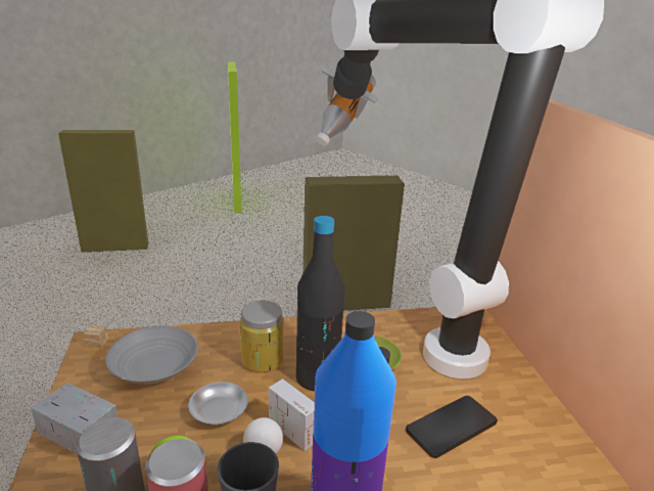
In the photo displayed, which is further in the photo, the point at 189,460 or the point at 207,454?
the point at 207,454

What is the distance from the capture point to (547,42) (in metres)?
0.646

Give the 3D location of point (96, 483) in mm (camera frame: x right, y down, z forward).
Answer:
(-272, 280, 613)

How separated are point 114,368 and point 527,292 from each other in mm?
749

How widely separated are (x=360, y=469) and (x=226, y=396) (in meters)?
0.349

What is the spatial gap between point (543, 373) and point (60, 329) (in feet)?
7.130

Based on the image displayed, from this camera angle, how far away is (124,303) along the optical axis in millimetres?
2598

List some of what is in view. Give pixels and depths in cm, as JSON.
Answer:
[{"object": "bottle", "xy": [319, 306], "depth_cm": 80.2}, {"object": "jar", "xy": [262, 336], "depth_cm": 87.5}, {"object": "phone", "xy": [451, 426], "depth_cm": 81.1}]

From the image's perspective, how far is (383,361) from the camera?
1.802 ft

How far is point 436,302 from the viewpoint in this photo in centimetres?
91.0

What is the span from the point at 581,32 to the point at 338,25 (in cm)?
40.8

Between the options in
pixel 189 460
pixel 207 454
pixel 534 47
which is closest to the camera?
pixel 189 460

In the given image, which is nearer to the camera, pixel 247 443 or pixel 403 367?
pixel 247 443

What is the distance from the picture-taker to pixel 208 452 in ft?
2.482

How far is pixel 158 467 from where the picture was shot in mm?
585

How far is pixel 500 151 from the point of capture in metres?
0.742

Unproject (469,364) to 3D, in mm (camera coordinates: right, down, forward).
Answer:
(249, 208, 908)

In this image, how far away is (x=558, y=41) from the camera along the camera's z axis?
0.653 m
